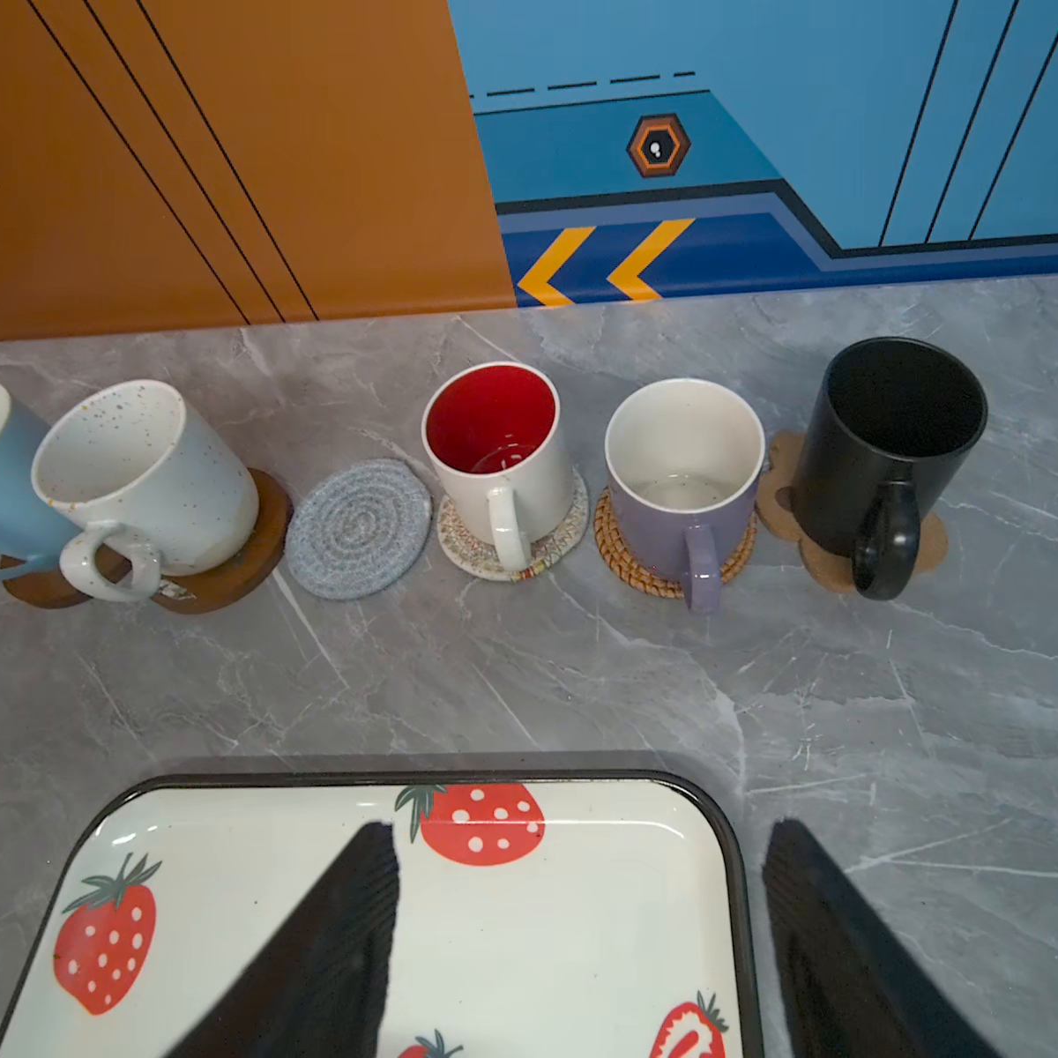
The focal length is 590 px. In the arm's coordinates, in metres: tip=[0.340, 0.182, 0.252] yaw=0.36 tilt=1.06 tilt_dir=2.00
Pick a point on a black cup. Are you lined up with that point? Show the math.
Black cup: at (901, 402)
Spot straight below the gripper: (646, 906)
Gap right in the image ≈ 0.169 m
Gap up in the image ≈ 0.233 m
Image right, in the arm's axes = (cos(yaw), sin(yaw)) = (cos(0.36), sin(0.36)) = (0.936, 0.352)
Image up, in the arm's axes = (-sin(yaw), cos(yaw)) = (-0.352, 0.936)
Move = gap right · image right + gap up · image up = 0.169 · (0.936, 0.352) + 0.233 · (-0.352, 0.936) = (0.076, 0.278) m
Goal = tip + move = (0.340, 0.182) + (0.076, 0.278) = (0.416, 0.460) m
Distance to move = √(0.076² + 0.278²) = 0.288 m
Lined up (within 0.02 m)? 0.288 ≥ 0.02, so no
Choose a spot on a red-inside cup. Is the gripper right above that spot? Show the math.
Red-inside cup: at (489, 424)
Spot straight below the gripper: (646, 906)
Gap right in the image ≈ -0.084 m
Gap up in the image ≈ 0.253 m
Image right, in the arm's axes = (cos(yaw), sin(yaw)) = (cos(0.36), sin(0.36)) = (0.936, 0.352)
Image up, in the arm's axes = (-sin(yaw), cos(yaw)) = (-0.352, 0.936)
Move = gap right · image right + gap up · image up = -0.084 · (0.936, 0.352) + 0.253 · (-0.352, 0.936) = (-0.168, 0.207) m
Goal = tip + move = (0.340, 0.182) + (-0.168, 0.207) = (0.172, 0.389) m
Distance to move = √((-0.168)² + 0.207²) = 0.267 m
Lined up (within 0.02 m)? 0.267 ≥ 0.02, so no
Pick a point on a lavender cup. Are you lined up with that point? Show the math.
Lavender cup: at (683, 435)
Spot straight below the gripper: (646, 906)
Gap right in the image ≈ 0.041 m
Gap up in the image ≈ 0.233 m
Image right, in the arm's axes = (cos(yaw), sin(yaw)) = (cos(0.36), sin(0.36)) = (0.936, 0.352)
Image up, in the arm's axes = (-sin(yaw), cos(yaw)) = (-0.352, 0.936)
Move = gap right · image right + gap up · image up = 0.041 · (0.936, 0.352) + 0.233 · (-0.352, 0.936) = (-0.044, 0.233) m
Goal = tip + move = (0.340, 0.182) + (-0.044, 0.233) = (0.296, 0.415) m
Distance to move = √((-0.044)² + 0.233²) = 0.237 m
Lined up (within 0.02 m)? 0.237 ≥ 0.02, so no
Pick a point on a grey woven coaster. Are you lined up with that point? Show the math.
Grey woven coaster: at (360, 519)
Spot straight below the gripper: (646, 906)
Gap right in the image ≈ -0.190 m
Gap up in the image ≈ 0.224 m
Image right, in the arm's axes = (cos(yaw), sin(yaw)) = (cos(0.36), sin(0.36)) = (0.936, 0.352)
Image up, in the arm's axes = (-sin(yaw), cos(yaw)) = (-0.352, 0.936)
Move = gap right · image right + gap up · image up = -0.190 · (0.936, 0.352) + 0.224 · (-0.352, 0.936) = (-0.257, 0.143) m
Goal = tip + move = (0.340, 0.182) + (-0.257, 0.143) = (0.083, 0.325) m
Distance to move = √((-0.257)² + 0.143²) = 0.294 m
Lined up (within 0.02 m)? 0.294 ≥ 0.02, so no
